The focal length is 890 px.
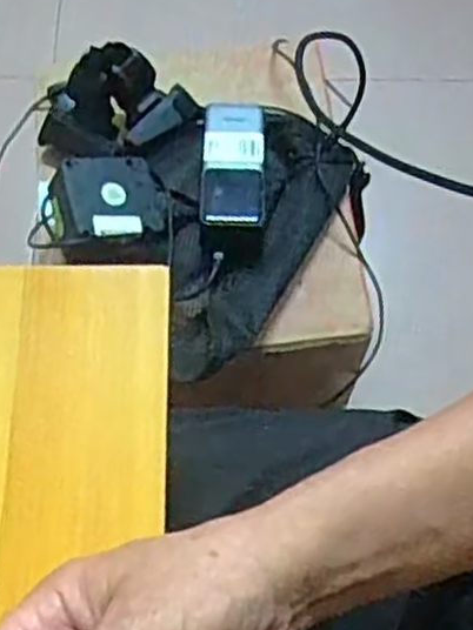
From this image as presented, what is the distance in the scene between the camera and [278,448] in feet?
1.866

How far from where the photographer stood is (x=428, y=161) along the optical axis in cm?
128.1

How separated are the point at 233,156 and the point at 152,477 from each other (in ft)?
1.316

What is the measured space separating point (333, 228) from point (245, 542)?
48.3cm

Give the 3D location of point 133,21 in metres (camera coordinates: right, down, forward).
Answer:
(-0.214, -0.613, 1.822)

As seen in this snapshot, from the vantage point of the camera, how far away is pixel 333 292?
78.6 centimetres

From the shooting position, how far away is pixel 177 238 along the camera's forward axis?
77.5cm

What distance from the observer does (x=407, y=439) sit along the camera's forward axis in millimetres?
376

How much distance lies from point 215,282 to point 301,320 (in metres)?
0.085

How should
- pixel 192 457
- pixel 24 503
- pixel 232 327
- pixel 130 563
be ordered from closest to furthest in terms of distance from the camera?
pixel 130 563 < pixel 24 503 < pixel 192 457 < pixel 232 327

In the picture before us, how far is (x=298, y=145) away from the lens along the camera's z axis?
2.666 ft

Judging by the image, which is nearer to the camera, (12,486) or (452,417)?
(452,417)

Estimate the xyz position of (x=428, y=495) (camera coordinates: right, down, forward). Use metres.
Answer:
(0.078, 0.073, 0.365)

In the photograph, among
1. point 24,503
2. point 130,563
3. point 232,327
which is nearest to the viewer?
point 130,563

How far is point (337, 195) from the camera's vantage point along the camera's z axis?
2.622ft

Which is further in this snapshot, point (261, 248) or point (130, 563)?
point (261, 248)

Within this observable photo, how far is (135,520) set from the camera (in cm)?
43.2

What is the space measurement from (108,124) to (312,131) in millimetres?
190

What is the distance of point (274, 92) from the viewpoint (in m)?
0.865

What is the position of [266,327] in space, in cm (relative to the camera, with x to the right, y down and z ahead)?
(2.6, 1.0, 76.6)

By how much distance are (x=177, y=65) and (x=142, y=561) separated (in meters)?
0.611

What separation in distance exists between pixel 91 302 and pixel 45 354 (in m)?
0.035
